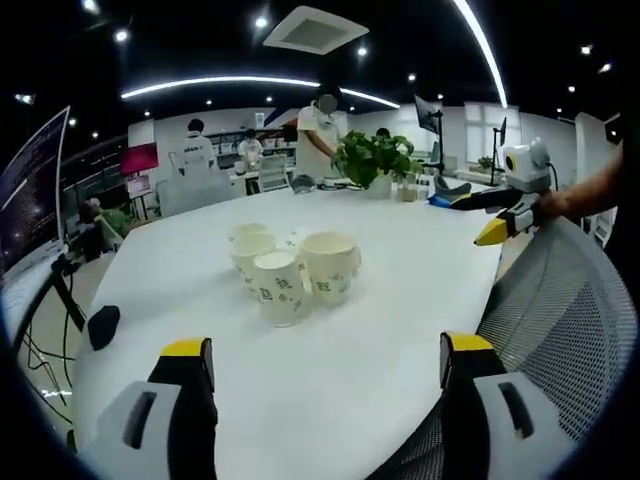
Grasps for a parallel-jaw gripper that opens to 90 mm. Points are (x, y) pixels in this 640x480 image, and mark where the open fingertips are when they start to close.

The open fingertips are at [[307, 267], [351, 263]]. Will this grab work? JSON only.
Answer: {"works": false, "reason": "too_narrow"}

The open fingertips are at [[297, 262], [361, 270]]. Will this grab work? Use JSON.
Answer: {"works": true}

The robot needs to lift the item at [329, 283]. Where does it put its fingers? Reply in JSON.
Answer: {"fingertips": [[297, 263], [361, 260]]}

